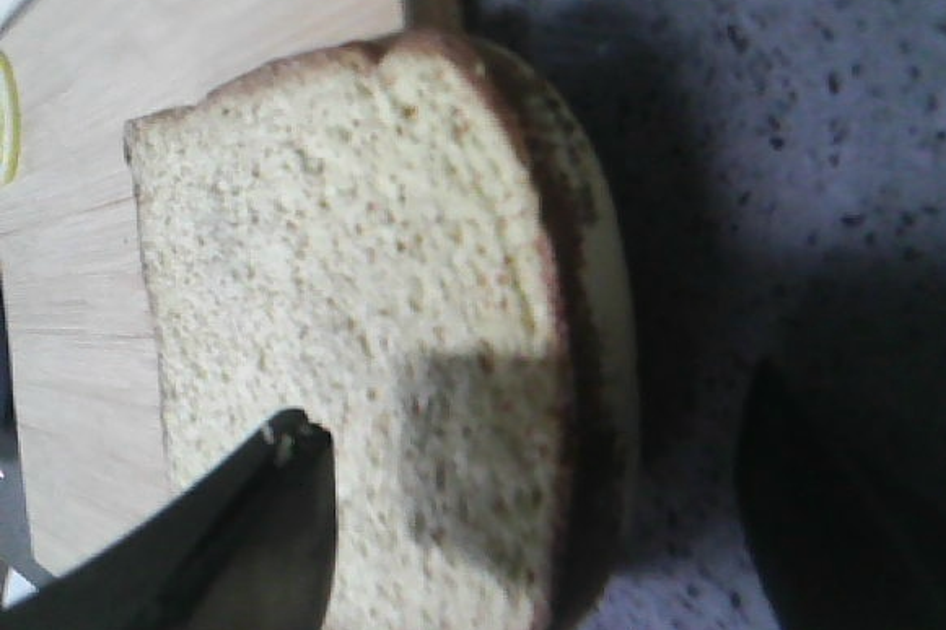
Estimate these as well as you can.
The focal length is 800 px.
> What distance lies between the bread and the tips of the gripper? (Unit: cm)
4.5 cm
